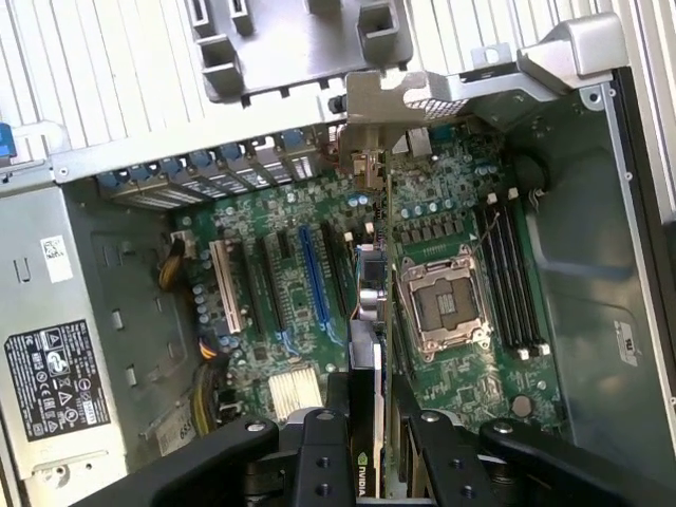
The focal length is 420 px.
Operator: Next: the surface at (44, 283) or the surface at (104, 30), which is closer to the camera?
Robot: the surface at (44, 283)
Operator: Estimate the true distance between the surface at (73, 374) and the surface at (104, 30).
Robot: 33.3 cm
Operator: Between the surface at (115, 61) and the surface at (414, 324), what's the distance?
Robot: 38.2 cm
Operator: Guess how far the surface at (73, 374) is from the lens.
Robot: 24.7 cm
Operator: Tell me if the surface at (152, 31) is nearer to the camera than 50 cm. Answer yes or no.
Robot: yes
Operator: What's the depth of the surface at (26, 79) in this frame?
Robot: 39.9 cm
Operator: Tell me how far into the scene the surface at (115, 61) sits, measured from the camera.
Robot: 39.9 cm
